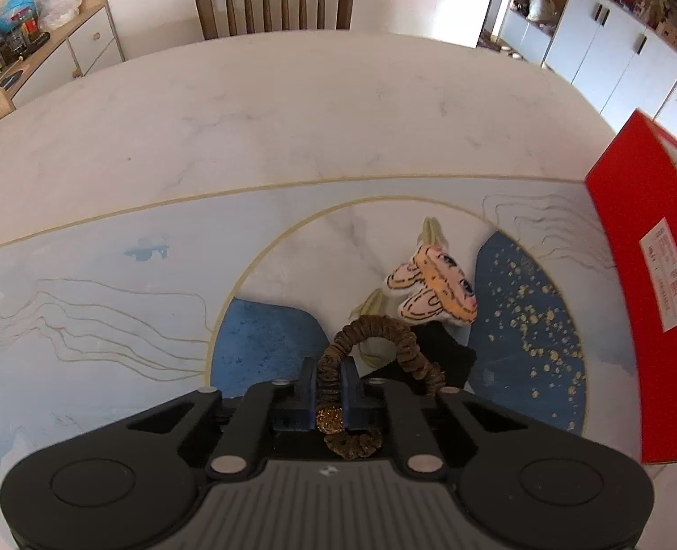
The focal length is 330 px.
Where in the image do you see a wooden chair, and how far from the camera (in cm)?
[267,12], 76.4 cm

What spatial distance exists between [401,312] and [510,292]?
0.313ft

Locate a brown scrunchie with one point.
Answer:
(388, 334)

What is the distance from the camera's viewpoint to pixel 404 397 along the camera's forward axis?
8.9 centimetres

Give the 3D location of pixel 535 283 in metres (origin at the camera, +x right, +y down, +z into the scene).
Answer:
(0.144, 0.005, 0.215)

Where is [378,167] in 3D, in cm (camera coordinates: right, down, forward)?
(3.2, -8.5, 25.3)

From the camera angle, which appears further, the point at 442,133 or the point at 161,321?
the point at 442,133

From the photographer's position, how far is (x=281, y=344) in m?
0.18

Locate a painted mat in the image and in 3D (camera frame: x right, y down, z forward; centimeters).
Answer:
(107, 292), at (-15.7, 1.1, 18.9)

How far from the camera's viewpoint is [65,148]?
257 millimetres

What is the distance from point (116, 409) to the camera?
6.10 inches

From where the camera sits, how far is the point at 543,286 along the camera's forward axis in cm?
21.4

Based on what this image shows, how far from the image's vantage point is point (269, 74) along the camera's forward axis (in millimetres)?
314

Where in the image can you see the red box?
(634, 274)

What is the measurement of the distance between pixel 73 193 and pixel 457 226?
330 mm

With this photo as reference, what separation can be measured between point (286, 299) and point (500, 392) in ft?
0.47

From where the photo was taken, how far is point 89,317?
17.9 centimetres

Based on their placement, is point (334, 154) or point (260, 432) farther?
point (334, 154)

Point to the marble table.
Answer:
(285, 113)

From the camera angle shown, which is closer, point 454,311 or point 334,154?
point 454,311

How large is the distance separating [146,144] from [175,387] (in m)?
0.22

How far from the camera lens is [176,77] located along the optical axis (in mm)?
313
